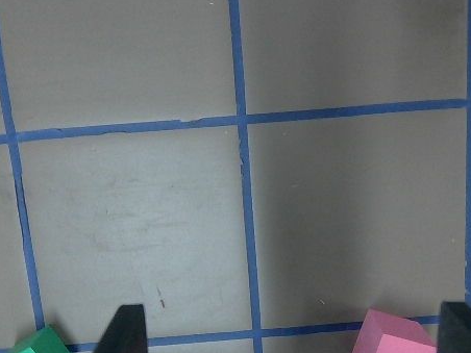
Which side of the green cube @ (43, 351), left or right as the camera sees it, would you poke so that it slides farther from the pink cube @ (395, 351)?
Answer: right
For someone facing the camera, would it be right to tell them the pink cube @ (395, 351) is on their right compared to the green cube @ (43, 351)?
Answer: no
